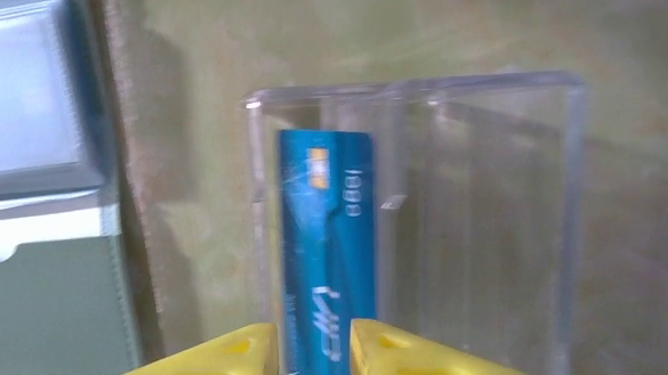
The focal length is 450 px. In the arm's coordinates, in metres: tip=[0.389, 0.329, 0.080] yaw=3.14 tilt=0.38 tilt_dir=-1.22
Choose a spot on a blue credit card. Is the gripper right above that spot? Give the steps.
Blue credit card: pixel (327, 166)
Where the gripper would land: (327, 295)
Offset right in the picture ~ 0.001 m
Offset up in the picture ~ 0.035 m
Picture right, in the arm's axes = (cos(yaw), sin(yaw)) = (cos(3.14), sin(3.14)) = (-1.000, 0.002)
Picture up, in the arm's axes = (-sin(yaw), cos(yaw)) = (-0.002, -1.000)
Move = offset right * picture right + offset up * picture up = 0.001 * (-1.000, 0.002) + 0.035 * (-0.002, -1.000) = (-0.001, -0.035) m
Target = tip + move = (0.389, 0.329) + (-0.001, -0.035) = (0.388, 0.294) m
Distance to move = sqrt((-0.001)**2 + (-0.035)**2) = 0.035 m
Lined up (within 0.02 m)? 0.035 >= 0.02, so no
